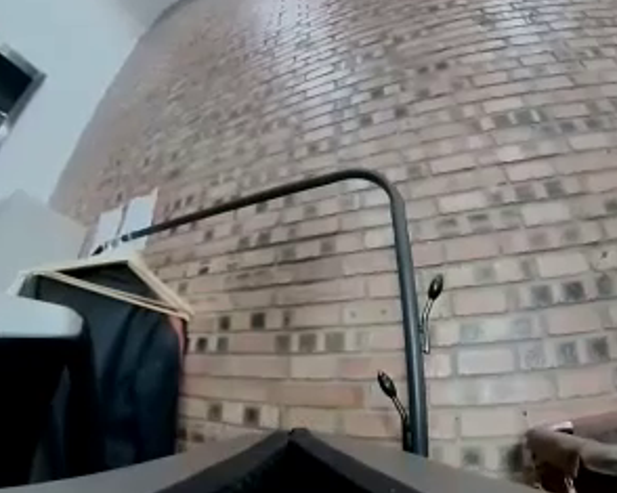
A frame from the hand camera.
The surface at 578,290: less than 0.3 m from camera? No
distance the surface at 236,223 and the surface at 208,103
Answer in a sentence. Measured point to point, the surface at 236,223 and the surface at 208,103 are 0.85 m apart.
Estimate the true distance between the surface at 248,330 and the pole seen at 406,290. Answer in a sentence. The real-world distance between the surface at 248,330 and the pole seen at 406,290 is approximately 0.49 m.
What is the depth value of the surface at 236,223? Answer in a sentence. The surface at 236,223 has a depth from the camera of 1.02 m.
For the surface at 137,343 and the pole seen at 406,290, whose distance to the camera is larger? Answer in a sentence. Checking the surface at 137,343 against the pole seen at 406,290, the farther from the camera turns out to be the surface at 137,343.
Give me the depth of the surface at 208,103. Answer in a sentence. From the lens, the surface at 208,103 is about 1.50 m away.
